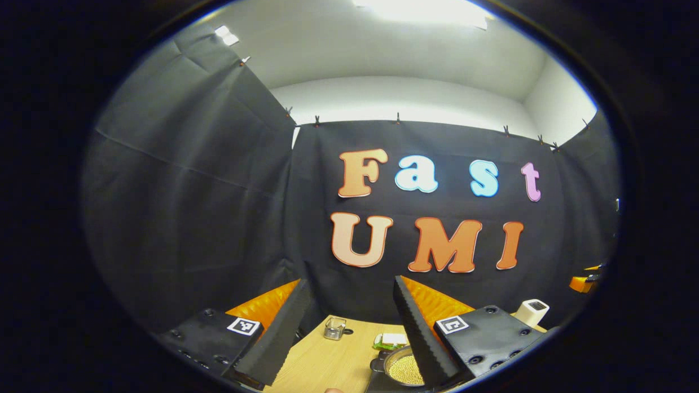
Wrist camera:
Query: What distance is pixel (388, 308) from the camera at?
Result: 745 mm
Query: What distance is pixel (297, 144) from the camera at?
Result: 1119 mm
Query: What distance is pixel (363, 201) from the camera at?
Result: 893 mm
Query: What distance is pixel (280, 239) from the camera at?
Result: 1020 mm
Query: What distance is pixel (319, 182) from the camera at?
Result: 1017 mm
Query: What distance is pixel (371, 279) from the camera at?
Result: 794 mm
